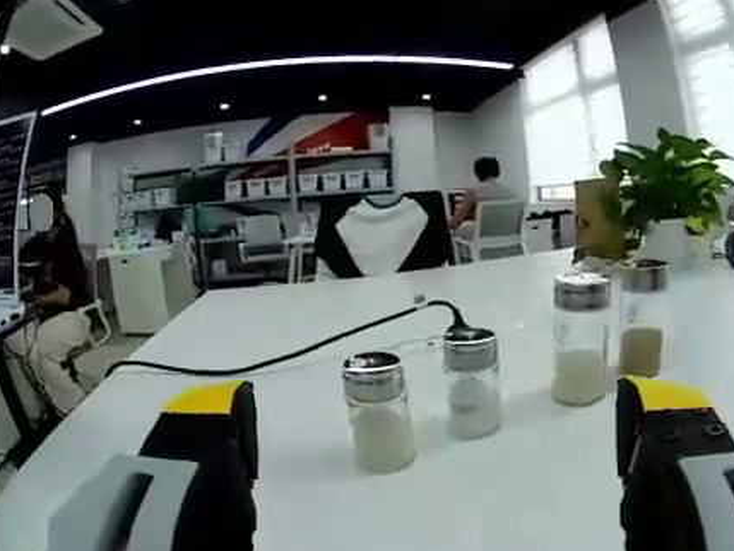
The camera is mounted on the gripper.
pixel (645, 233) z-depth: 706 mm.
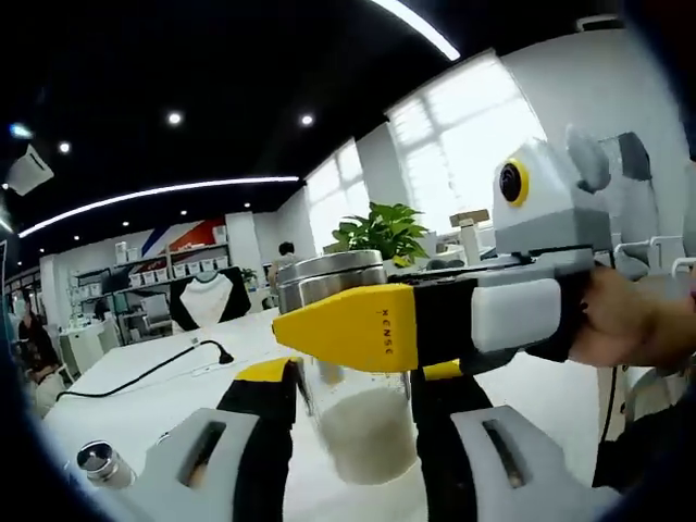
pixel (394, 150) z-depth: 2603 mm.
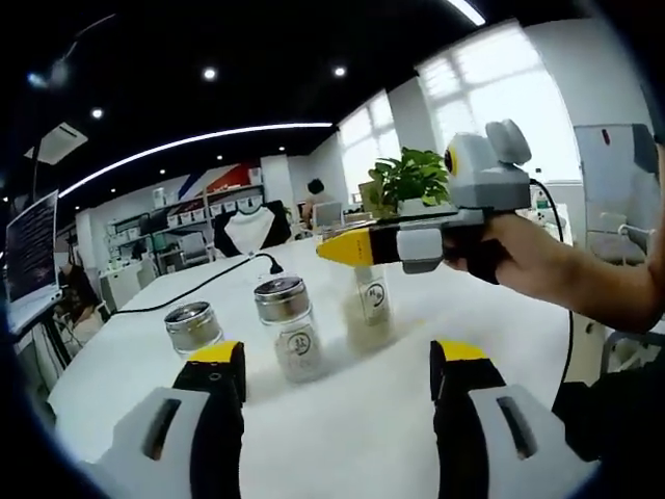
pixel (308, 208) z-depth: 2782 mm.
